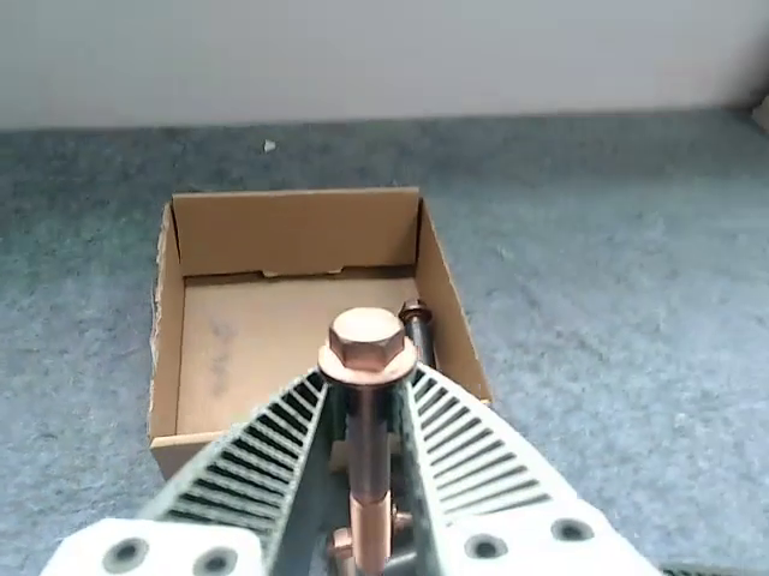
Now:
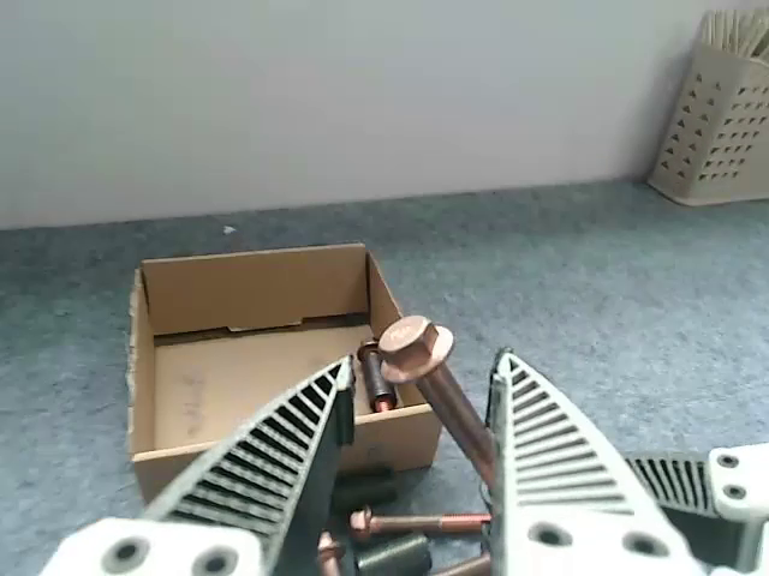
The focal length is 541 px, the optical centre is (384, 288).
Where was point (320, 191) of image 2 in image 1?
[371, 104]
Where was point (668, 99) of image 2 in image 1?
out of view
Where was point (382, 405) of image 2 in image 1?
hidden
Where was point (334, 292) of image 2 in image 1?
[378, 241]
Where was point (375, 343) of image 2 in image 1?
[418, 309]
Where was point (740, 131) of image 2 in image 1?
out of view
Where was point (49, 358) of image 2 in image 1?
[76, 290]
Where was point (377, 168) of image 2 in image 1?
[439, 81]
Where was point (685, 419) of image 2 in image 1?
[749, 423]
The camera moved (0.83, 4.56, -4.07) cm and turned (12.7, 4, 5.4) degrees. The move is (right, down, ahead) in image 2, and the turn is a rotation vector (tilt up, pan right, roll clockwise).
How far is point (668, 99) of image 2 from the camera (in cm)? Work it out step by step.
In image 1: out of view, so can't triangulate
Depth ≈ 59.6 cm
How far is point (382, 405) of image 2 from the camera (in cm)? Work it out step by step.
In image 1: hidden, so can't triangulate
Depth ≈ 32.2 cm
